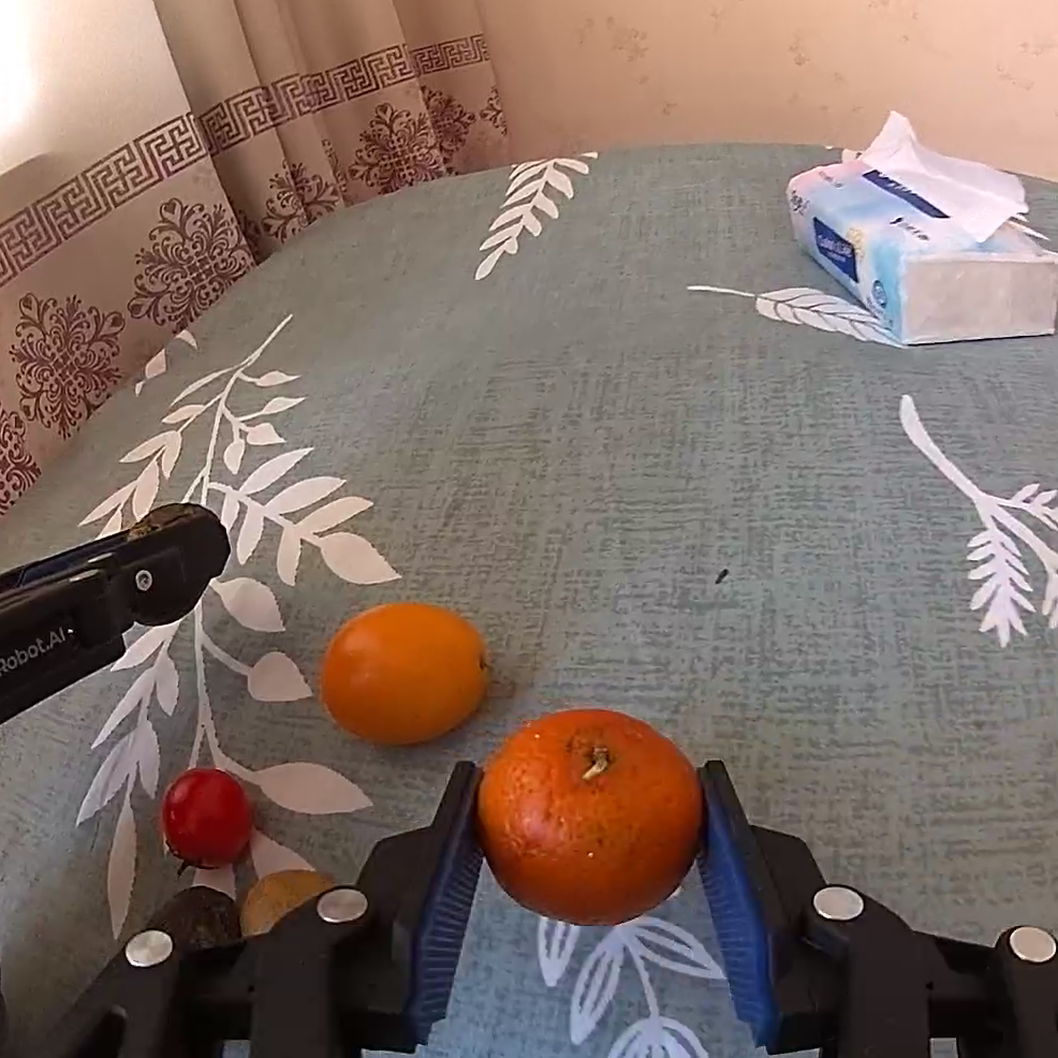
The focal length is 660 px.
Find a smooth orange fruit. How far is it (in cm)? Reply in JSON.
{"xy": [405, 673], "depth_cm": 15.8}
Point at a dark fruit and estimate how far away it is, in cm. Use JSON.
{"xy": [201, 923], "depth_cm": 12.1}
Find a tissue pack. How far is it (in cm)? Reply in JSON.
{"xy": [925, 247], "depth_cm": 20.7}
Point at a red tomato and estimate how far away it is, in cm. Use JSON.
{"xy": [206, 816], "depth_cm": 14.7}
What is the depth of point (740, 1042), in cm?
11.3
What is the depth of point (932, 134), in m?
0.703
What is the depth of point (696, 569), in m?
0.191
